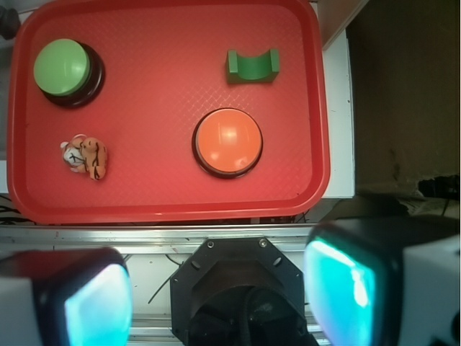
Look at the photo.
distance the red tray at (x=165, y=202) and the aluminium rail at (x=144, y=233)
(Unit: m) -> about 0.051 metres
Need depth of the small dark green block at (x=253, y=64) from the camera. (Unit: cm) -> about 30.9 centimetres
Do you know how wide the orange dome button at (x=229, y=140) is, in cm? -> about 8.7 centimetres
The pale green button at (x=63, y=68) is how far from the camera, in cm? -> about 27.8 centimetres
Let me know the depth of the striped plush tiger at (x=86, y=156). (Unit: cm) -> about 29.8 centimetres
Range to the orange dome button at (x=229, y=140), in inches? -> about 11.8 inches
